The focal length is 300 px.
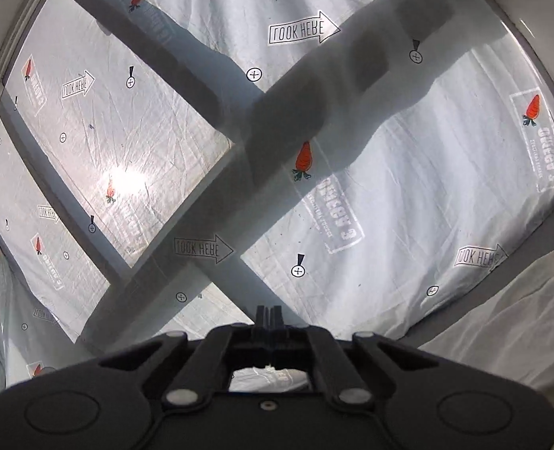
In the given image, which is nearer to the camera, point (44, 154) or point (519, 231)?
point (519, 231)

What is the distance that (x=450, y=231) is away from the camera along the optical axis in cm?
48.0

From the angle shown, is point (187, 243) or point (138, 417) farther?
point (187, 243)

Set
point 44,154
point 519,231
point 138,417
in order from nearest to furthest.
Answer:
point 138,417 → point 519,231 → point 44,154

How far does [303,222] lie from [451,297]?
34.6cm

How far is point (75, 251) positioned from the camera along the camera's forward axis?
2.303 feet

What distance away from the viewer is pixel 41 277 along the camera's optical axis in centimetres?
78.6

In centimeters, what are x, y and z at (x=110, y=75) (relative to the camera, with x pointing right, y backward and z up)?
(-36.1, -50.3, 33.5)

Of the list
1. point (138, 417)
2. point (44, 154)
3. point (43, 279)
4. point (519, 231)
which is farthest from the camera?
point (43, 279)

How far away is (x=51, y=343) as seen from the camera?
79.5 cm

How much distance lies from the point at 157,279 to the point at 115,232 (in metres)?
0.163

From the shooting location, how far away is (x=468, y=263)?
48.9cm

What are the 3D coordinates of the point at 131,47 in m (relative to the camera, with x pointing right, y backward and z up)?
(-0.296, -0.467, 0.373)

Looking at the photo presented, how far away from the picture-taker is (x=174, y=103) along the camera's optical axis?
504mm

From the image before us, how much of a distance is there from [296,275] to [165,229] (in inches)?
11.62

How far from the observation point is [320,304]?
0.584 meters

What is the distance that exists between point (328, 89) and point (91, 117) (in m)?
0.529

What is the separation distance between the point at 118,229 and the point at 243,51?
501 mm

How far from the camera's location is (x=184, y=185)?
1.840 feet

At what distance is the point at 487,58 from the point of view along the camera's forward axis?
0.342 meters

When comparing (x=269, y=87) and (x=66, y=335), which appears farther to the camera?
(x=66, y=335)

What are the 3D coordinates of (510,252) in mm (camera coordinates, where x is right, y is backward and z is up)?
(480, -454, -49)

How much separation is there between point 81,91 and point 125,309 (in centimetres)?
59.9
